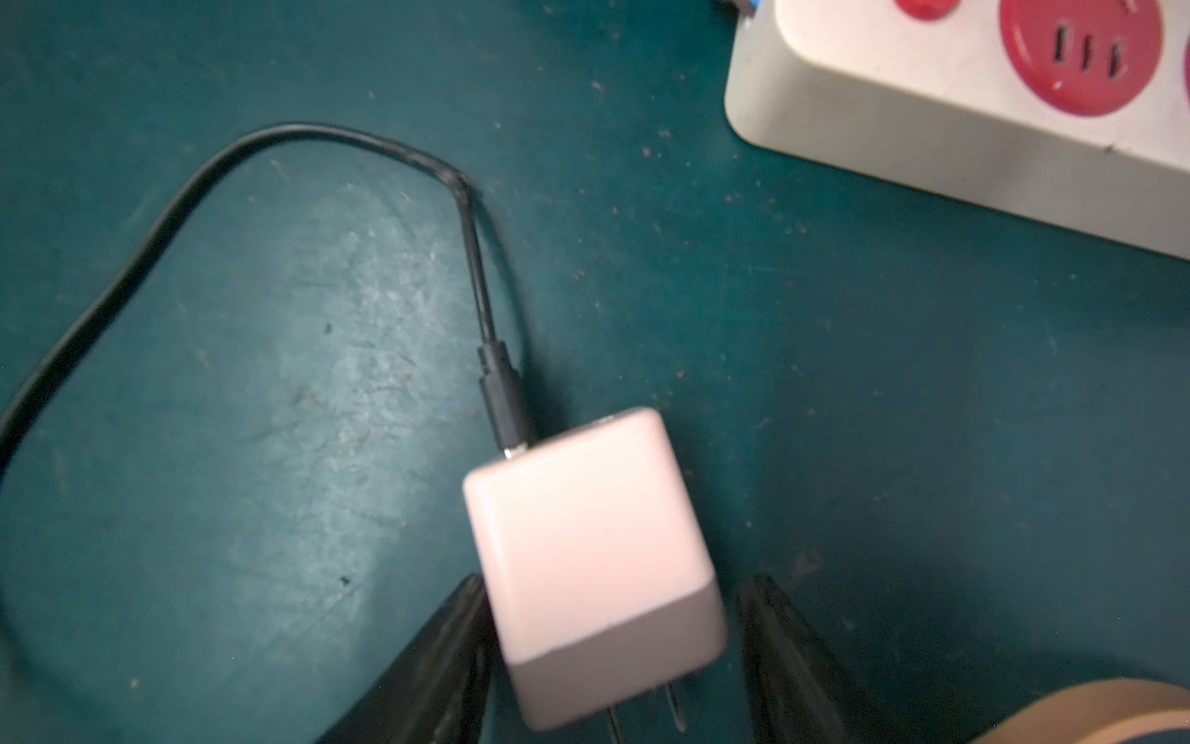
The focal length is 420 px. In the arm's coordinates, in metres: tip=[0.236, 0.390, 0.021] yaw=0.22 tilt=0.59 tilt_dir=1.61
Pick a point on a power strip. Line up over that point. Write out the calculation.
Power strip: at (1001, 104)
Going straight down, the gripper lands at: (607, 602)
Offset right in the image ≈ 0.085 m
Offset up in the image ≈ 0.105 m
Image right, in the arm's axes = (cos(yaw), sin(yaw)) = (cos(0.22), sin(0.22)) = (0.976, 0.218)
Image up, in the arm's axes = (-sin(yaw), cos(yaw)) = (-0.218, 0.976)
Move = offset right × image right + offset up × image up = 0.085 × (0.976, 0.218) + 0.105 × (-0.218, 0.976) = (0.060, 0.121) m
Target = tip + move = (0.236, 0.390) + (0.060, 0.121) = (0.296, 0.511) m
Distance to move = √(0.060² + 0.121²) = 0.135 m
Lined up before the move (within 0.02 m)? 0.135 ≥ 0.02, so no
